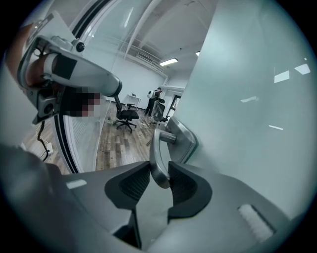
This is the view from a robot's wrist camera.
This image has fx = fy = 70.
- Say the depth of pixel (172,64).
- about 3.18 m
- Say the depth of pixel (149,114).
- about 3.44 m
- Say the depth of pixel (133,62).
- about 2.98 m
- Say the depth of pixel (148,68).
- about 3.45 m
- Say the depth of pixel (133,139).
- about 1.81 m
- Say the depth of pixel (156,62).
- about 3.14 m
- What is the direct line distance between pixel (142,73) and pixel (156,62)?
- about 0.93 m
